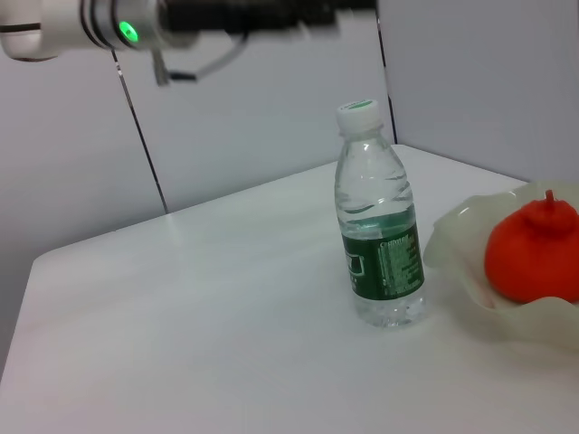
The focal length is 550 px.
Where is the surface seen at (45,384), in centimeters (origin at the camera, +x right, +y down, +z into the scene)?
(-21.1, 14.1, 46.8)

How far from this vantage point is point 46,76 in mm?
719

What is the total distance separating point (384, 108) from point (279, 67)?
19.5 centimetres

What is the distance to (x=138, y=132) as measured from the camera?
2.562 ft

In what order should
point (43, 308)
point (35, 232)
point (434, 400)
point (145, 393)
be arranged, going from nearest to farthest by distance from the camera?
point (434, 400) < point (145, 393) < point (43, 308) < point (35, 232)

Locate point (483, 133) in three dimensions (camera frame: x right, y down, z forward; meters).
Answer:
(0.240, -0.109, 0.704)

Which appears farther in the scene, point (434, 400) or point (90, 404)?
point (90, 404)

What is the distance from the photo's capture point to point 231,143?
83.5cm

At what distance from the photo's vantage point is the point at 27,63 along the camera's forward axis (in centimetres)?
70.7

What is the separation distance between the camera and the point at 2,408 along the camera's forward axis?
0.450 metres

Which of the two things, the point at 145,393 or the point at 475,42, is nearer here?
the point at 145,393

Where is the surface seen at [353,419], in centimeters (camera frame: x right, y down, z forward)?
(3.7, 13.0, 35.5)

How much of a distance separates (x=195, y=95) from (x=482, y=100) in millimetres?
393

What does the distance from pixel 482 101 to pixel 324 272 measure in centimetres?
31.5

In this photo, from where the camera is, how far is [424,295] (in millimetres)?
443

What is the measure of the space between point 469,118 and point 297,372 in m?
0.453

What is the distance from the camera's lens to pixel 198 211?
2.651ft

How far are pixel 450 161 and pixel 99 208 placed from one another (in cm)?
50.7

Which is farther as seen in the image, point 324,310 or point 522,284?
point 324,310

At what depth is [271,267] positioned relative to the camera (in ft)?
1.917

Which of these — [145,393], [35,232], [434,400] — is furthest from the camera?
[35,232]

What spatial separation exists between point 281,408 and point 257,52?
1.866 feet

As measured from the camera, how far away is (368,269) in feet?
1.373
